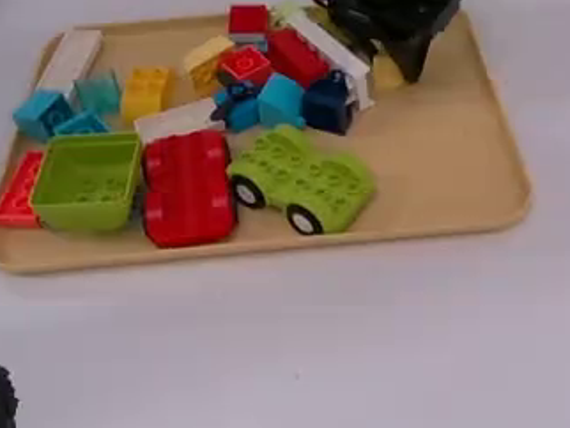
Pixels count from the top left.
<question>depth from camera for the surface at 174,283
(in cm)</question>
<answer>roughly 46.8 cm</answer>
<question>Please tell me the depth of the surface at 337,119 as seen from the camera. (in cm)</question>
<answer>roughly 52.0 cm</answer>
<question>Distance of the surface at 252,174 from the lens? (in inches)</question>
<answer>roughly 18.9 in</answer>
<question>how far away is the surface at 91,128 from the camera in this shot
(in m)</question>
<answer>roughly 0.542 m</answer>
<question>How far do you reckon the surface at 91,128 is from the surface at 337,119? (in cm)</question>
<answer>roughly 18.9 cm</answer>
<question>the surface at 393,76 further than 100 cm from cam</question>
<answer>no</answer>
